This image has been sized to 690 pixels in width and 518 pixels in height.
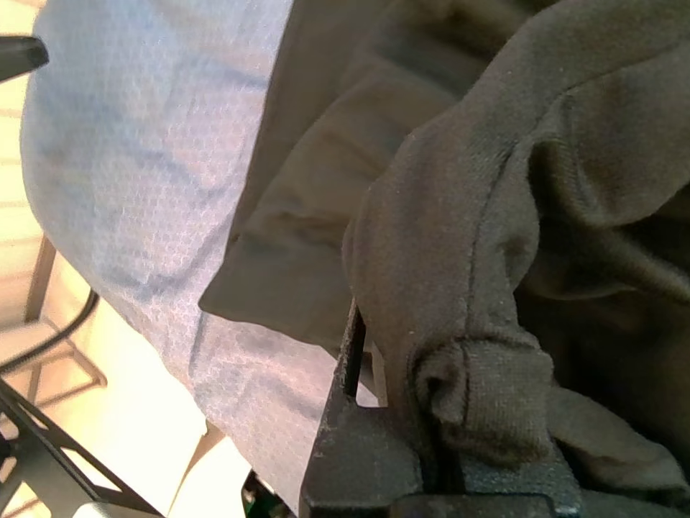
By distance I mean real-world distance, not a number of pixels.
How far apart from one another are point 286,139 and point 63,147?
0.798 feet

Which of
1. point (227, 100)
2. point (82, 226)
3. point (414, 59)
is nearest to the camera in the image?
point (414, 59)

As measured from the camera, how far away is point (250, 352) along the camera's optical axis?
10.87 inches

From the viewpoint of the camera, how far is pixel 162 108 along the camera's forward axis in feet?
0.960

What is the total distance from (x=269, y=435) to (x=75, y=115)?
0.895 feet

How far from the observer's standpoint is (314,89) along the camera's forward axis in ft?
0.687

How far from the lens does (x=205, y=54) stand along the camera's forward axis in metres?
0.263

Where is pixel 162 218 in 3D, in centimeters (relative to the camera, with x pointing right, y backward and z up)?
(-11.8, -30.8, 2.6)

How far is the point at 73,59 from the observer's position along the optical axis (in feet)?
1.149

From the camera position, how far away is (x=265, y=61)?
0.782 ft

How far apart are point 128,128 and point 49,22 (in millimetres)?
135

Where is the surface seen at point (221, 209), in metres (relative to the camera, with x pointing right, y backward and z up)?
(-0.073, -0.278, 0.029)

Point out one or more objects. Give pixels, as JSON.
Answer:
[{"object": "garment", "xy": [558, 180]}]

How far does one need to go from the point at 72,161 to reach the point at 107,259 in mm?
83

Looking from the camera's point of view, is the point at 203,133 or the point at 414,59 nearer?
the point at 414,59

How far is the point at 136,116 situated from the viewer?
1.012 ft

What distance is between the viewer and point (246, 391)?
11.24 inches

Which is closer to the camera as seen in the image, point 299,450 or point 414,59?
point 414,59
